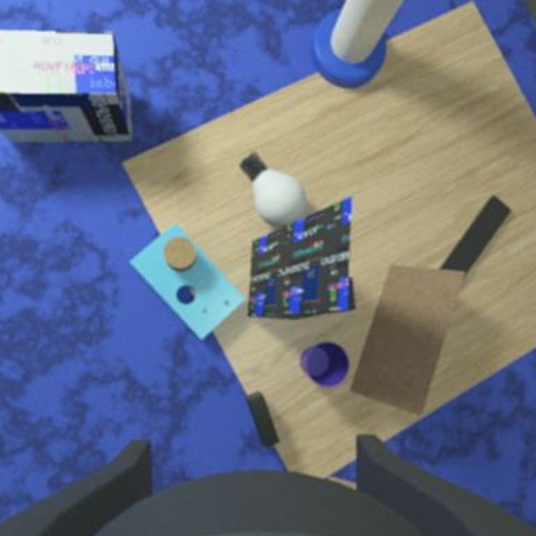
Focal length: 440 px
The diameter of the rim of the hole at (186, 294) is 2 centimeters.
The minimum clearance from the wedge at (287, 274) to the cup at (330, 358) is 3 centimeters.
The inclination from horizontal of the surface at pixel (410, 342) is 51 deg.
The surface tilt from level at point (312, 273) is 72 deg.
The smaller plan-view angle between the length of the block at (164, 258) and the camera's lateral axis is 47 deg.
